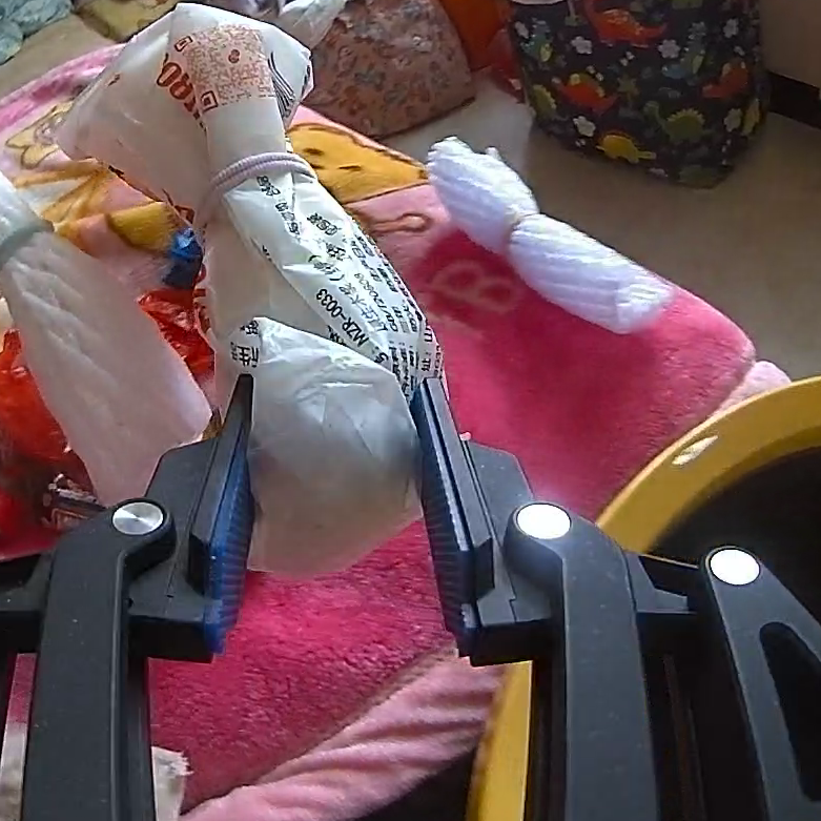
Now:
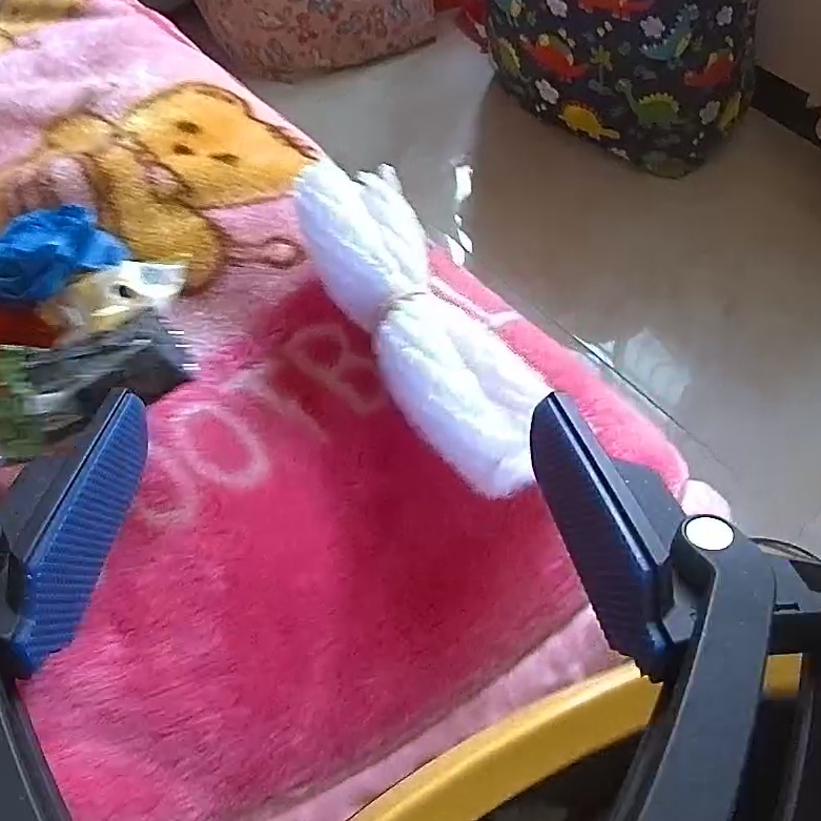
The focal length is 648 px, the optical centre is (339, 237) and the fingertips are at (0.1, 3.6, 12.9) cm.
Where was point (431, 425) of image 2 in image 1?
[557, 295]
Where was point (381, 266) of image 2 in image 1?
[504, 197]
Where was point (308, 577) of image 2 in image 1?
[490, 424]
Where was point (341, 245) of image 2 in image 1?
[472, 186]
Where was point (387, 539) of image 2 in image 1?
[542, 390]
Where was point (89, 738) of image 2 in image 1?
[328, 584]
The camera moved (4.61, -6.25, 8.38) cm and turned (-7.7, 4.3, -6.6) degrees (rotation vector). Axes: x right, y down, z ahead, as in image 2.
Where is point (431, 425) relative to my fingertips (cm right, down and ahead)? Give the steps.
Same point in image 1: (557, 295)
Lens distortion: small
With the camera's turn undone = (557, 295) rotated by (7.7, -4.3, 6.6) degrees = (500, 229)
Parallax in y = 229 - 425 = -196 px
Pixels from centre = 229 - 237 = -8 px
Depth = (focal length * move down - pixels from centre * move ahead) / parallax = (648 * (-6.25) - (-8) * 8.38) / (-196) = (-4050 - (-67.04)) / (-196) = -3982.96 / (-196) = 20.3 cm
Right of the camera ~ 3.0 cm
Down from the camera ~ 6.1 cm
Offset = (right, down, depth) - fingertips = (3.0, 6.1, 20.3) - (0.1, 3.6, 12.9) = (2.9, 2.5, 7.4) cm
Is that point where the fingertips would close? no
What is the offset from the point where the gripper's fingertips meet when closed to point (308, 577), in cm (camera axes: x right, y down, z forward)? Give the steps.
Same point in image 1: (490, 424)
Lens distortion: too large to triangulate
Depth by eye ~ 19.1 cm
Right of the camera ~ -1.0 cm
Down from the camera ~ 11.1 cm
Offset = (right, down, depth) - fingertips = (-1.0, 11.1, 19.1) - (0.1, 3.6, 12.9) = (-1.1, 7.5, 6.2) cm
Is that point where the fingertips would close? no
